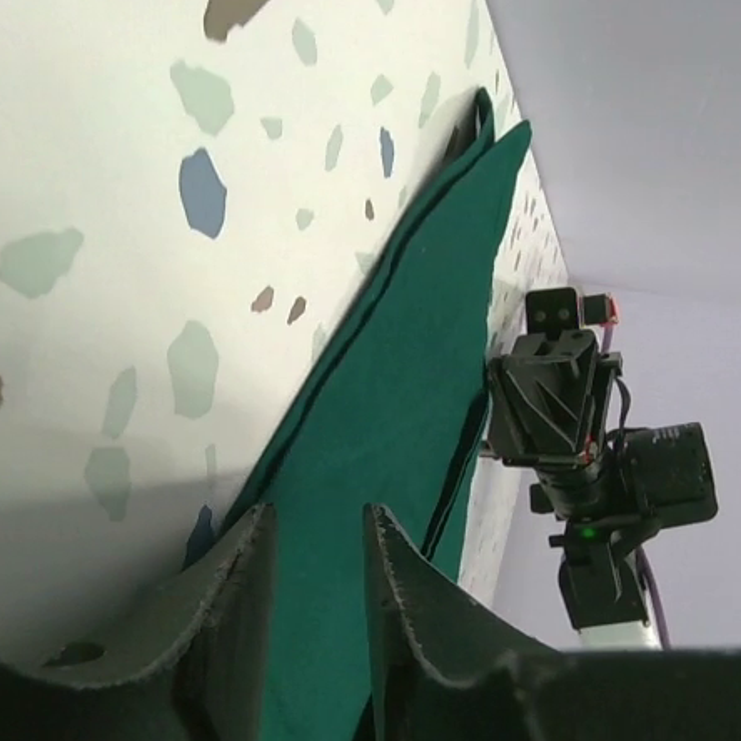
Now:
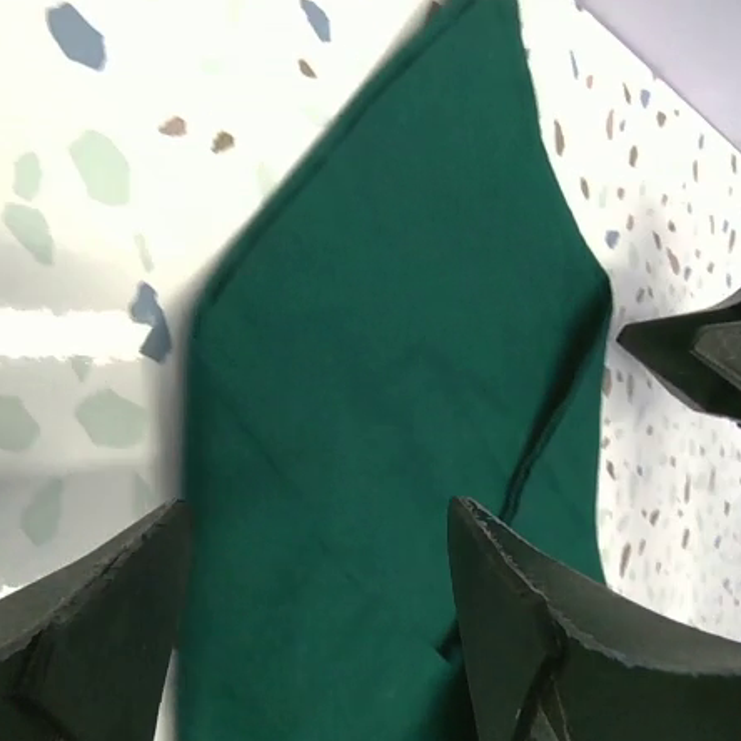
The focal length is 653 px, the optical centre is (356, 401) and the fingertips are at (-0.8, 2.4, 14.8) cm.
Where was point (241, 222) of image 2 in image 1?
[294, 396]
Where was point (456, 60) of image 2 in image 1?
[472, 193]
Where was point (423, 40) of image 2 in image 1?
[453, 173]
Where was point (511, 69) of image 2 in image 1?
[500, 198]
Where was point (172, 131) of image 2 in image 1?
[261, 305]
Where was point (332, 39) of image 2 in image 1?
[392, 174]
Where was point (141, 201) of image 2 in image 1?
[220, 404]
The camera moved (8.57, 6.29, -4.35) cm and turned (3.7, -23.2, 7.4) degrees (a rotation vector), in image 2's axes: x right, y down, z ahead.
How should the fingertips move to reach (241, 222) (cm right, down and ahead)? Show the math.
In image 1: (294, 396)
Lens distortion: small
Corrected for the turn = (294, 396) rotated by (-3.7, 23.2, -7.4) degrees = (568, 430)
Parallax in x = 568 − 241 = 327 px
Pixels from centre = 568 − 356 = 212 px
Depth = (focal length × move right − pixels from centre × move ahead) ÷ parallax = (653 × 8.57 − 212 × (-4.35)) ÷ 327 = (5596.21 − (-922.2)) ÷ 327 = 6518.41 ÷ 327 = 19.9 cm
Right of the camera = (x − centre x) × depth ÷ focal length = (241 − 356) × 19.9 ÷ 653 = -3.5 cm
Down from the camera = (y − centre y) × depth ÷ focal length = (222 − 401) × 19.9 ÷ 653 = -5.5 cm
Offset = (right, down, depth) − fingertips = (-3.5, -5.5, 19.9) − (-0.8, 2.4, 14.8) = (-2.7, -7.9, 5.1) cm
Is that point where the fingertips would close? no
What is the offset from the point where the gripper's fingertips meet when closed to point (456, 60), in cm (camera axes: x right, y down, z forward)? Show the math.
In image 1: (472, 193)
Lens distortion: small
Corrected for the turn = (472, 193) rotated by (-3.7, 23.2, -7.4) degrees = (745, 175)
Parallax in x = 745 − 456 = 289 px
Pixels from centre = 745 − 356 = 389 px
Depth = (focal length × move right − pixels from centre × move ahead) ÷ parallax = (653 × 8.57 − 389 × (-4.35)) ÷ 289 = (5596.21 − (-1692.15)) ÷ 289 = 7288.36 ÷ 289 = 25.2 cm
Right of the camera = (x − centre x) × depth ÷ focal length = (456 − 356) × 25.2 ÷ 653 = 3.9 cm
Down from the camera = (y − centre y) × depth ÷ focal length = (60 − 401) × 25.2 ÷ 653 = -13.2 cm
Offset = (right, down, depth) − fingertips = (3.9, -13.2, 25.2) − (-0.8, 2.4, 14.8) = (4.7, -15.6, 10.4) cm
Is that point where the fingertips would close? no
